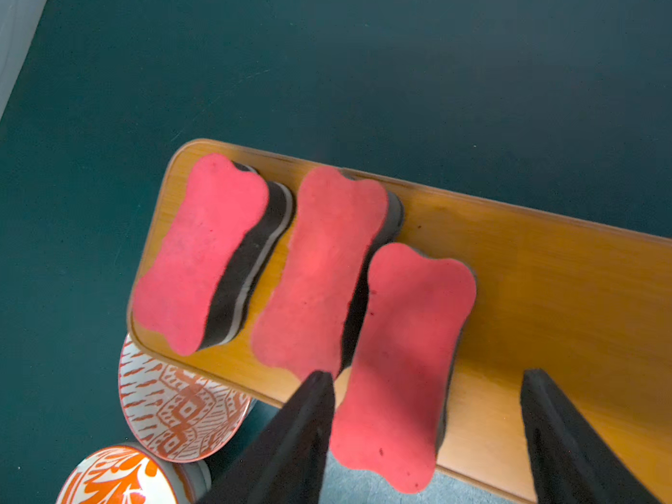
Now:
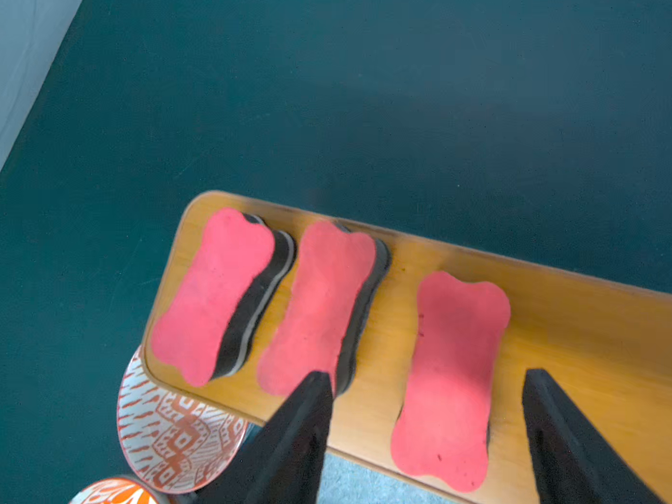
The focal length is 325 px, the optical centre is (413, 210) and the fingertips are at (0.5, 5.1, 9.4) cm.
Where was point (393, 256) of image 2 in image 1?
[408, 211]
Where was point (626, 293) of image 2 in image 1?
out of view
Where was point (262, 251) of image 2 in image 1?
[254, 203]
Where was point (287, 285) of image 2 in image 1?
[285, 243]
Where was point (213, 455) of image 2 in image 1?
[219, 424]
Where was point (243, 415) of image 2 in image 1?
[242, 387]
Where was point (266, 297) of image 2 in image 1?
[262, 256]
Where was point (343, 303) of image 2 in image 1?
[350, 263]
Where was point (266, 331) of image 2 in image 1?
[262, 295]
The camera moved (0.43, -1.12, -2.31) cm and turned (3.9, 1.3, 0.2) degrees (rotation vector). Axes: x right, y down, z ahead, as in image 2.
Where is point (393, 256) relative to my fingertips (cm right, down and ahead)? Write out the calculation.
Match in image 1: (408, 211)
Lens distortion: small, but non-square pixels can throw off triangulation
Estimated depth ≈ 15.8 cm
Right of the camera = (x - centre x) × depth / focal length = (393 - 413) × 15.8 / 325 = -1.0 cm
Down from the camera = (y - centre y) × depth / focal length = (256 - 210) × 15.8 / 325 = 2.2 cm
From the fingertips = (right, down, depth) - fingertips = (-1.0, 2.2, 15.8) - (0.5, 5.1, 9.4) = (-1.5, -2.9, 6.4) cm
Between the fingers? no
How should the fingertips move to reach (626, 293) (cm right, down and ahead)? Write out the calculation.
Match in image 1: out of view, so can't triangulate
Estimated depth ≈ 13.9 cm
Right of the camera ≈ 9.1 cm
Down from the camera ≈ 3.3 cm
From the fingertips = (right, down, depth) - fingertips = (9.1, 3.3, 13.9) - (0.5, 5.1, 9.4) = (8.6, -1.8, 4.5) cm
Between the fingers? no
